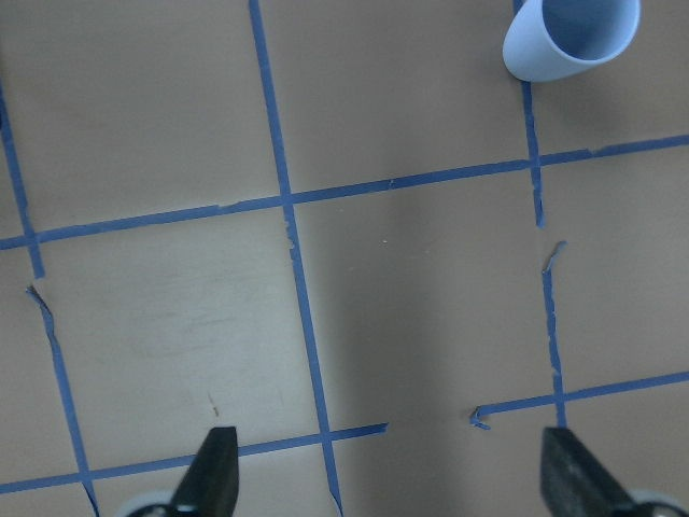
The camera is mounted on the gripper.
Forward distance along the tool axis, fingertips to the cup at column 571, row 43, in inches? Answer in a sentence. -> The cup at column 571, row 43 lies ahead of the gripper tips, along the gripper axis, by 12.7 inches.
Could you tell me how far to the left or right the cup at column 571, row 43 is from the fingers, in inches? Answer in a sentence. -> Compared with the fingertips, the cup at column 571, row 43 sits off to the side by 7.4 inches to the right.
